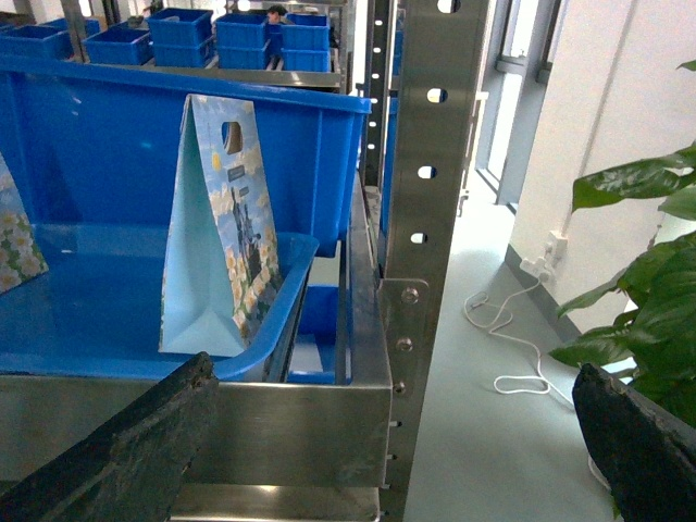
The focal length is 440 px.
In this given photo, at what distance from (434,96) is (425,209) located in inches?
2.90

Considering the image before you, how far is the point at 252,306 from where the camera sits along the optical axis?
0.967 ft

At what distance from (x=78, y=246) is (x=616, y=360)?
0.915 m

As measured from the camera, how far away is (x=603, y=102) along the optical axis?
1.345 metres

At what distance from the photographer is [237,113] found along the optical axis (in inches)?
11.66

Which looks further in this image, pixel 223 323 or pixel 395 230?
pixel 395 230

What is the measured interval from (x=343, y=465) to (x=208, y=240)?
0.500 ft

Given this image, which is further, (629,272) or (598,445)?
(629,272)

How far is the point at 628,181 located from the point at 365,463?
0.819 meters

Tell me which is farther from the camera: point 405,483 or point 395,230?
point 405,483

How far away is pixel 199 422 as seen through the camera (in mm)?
90

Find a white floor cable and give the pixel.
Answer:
(512, 336)

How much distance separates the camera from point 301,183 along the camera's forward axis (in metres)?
0.440

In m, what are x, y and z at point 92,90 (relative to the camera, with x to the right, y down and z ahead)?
(-0.249, -0.169, 0.404)

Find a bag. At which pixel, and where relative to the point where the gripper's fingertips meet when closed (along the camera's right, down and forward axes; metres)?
(243, 244), offset (-0.086, -0.040, 0.189)

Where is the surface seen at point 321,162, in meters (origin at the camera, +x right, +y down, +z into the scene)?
(-0.037, -0.107, 0.434)

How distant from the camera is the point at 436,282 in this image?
328 mm

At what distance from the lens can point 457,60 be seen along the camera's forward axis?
0.258m

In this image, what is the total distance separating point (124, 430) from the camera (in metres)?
0.072

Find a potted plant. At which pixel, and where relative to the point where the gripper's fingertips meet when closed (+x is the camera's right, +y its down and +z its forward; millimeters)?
[653, 250], offset (600, -63, 794)
